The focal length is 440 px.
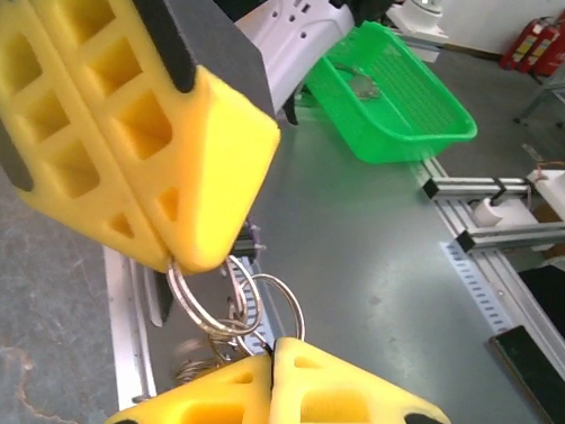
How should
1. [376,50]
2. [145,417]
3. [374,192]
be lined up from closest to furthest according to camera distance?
[145,417] → [374,192] → [376,50]

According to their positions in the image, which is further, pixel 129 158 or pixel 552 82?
pixel 552 82

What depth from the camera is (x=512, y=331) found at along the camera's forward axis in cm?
64.4

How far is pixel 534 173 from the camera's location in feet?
2.978

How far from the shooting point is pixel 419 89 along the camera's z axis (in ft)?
2.973

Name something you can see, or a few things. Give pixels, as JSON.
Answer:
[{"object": "keyring", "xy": [233, 307]}]

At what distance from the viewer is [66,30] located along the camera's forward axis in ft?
0.273

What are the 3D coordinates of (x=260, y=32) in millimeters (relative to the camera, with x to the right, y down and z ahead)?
(-20, -165, 400)

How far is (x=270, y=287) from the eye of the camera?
1.796ft

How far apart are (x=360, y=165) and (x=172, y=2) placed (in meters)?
0.717

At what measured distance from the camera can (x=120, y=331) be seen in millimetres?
447

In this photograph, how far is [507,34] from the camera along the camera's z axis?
146.66 inches

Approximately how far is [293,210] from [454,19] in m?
3.471

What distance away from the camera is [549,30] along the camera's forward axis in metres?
3.709

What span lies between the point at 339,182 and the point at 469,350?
12.08 inches

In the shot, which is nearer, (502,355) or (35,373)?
(35,373)

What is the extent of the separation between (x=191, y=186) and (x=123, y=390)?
39.4cm

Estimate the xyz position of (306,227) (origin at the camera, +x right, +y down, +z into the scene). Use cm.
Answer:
(3.4, 2.2, 63.3)
